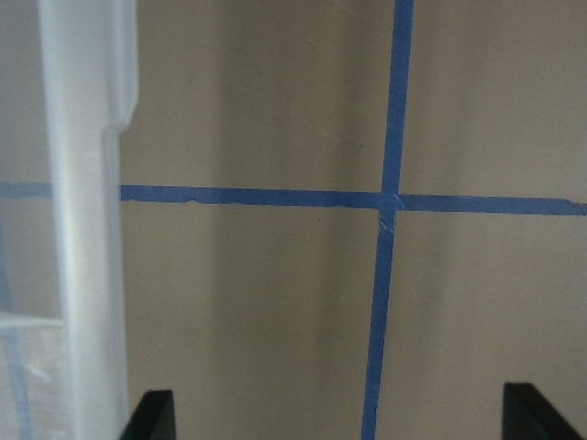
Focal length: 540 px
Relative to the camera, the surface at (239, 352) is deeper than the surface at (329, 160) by 4.8 centimeters.
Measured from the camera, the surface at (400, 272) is 33.3 centimeters away.
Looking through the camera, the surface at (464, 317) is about 34.3 centimeters away.
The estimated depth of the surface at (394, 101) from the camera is 29.6 centimeters.
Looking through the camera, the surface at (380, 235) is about 32.5 centimeters away.
